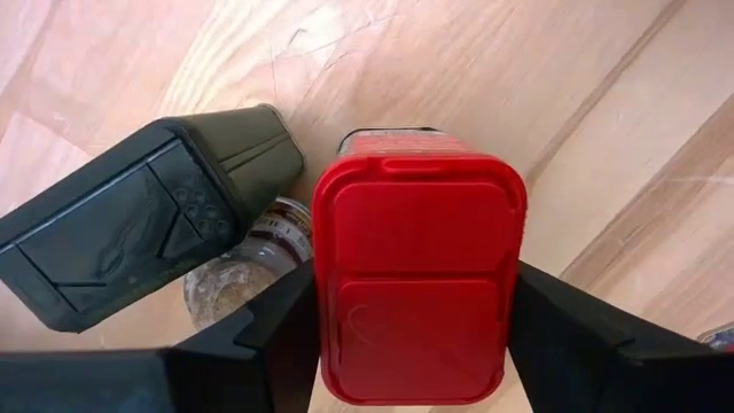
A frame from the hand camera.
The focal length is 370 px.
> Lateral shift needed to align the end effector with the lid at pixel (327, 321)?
Left: 2.0 centimeters
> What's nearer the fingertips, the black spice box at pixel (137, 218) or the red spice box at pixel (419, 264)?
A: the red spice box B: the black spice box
A
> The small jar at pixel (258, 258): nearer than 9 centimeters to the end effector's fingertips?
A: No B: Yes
B
